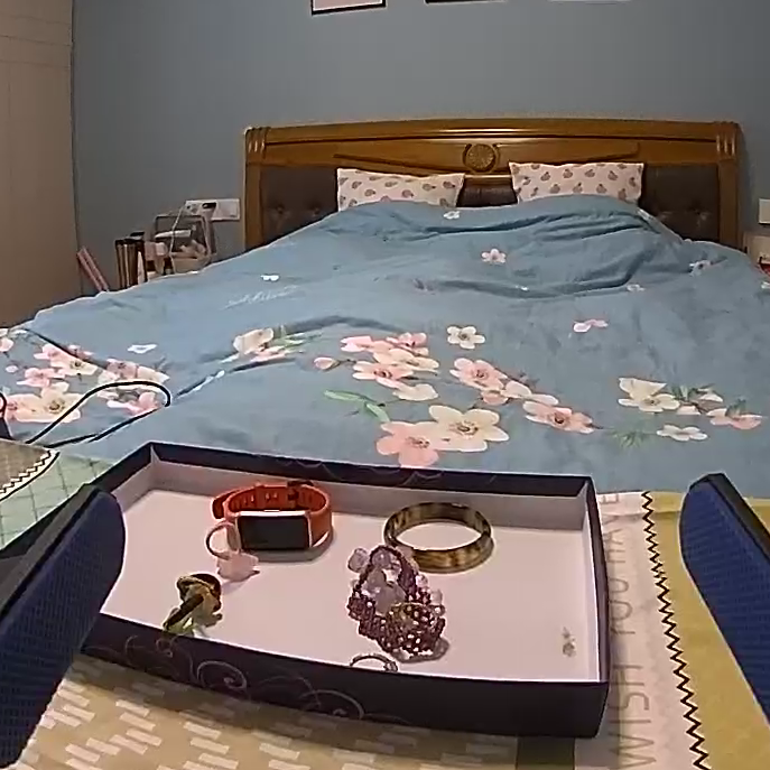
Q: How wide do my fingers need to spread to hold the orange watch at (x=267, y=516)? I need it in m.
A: Roughly 0.07 m.
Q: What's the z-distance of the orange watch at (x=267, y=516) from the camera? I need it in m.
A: Roughly 0.37 m.
